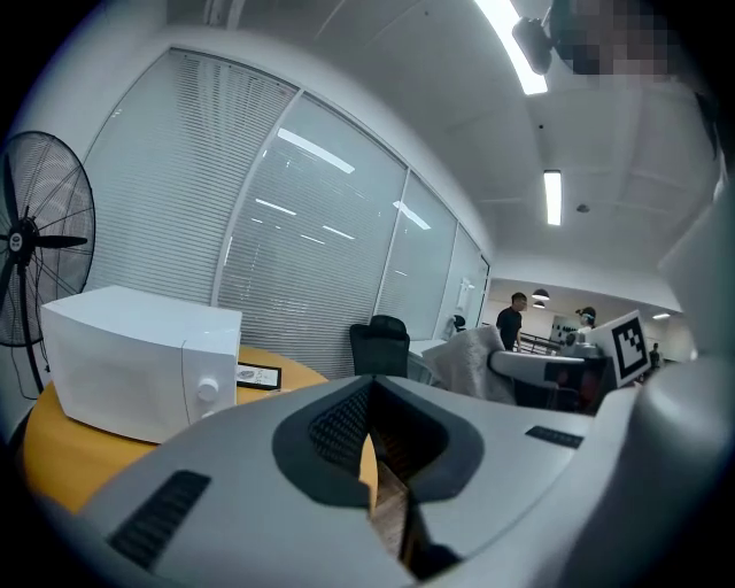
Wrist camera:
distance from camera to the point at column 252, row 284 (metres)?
0.840 metres.
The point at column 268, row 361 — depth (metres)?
0.694 metres.
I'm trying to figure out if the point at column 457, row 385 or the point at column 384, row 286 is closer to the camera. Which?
The point at column 457, row 385.
